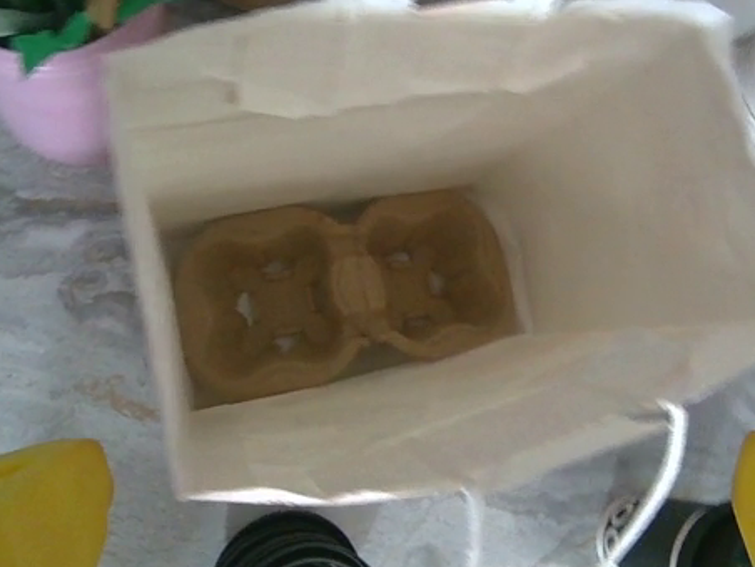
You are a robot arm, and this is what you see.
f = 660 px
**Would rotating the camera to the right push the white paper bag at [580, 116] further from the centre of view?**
no

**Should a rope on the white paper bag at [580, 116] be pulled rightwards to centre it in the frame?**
no

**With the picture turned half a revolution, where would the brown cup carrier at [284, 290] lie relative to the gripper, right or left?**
right

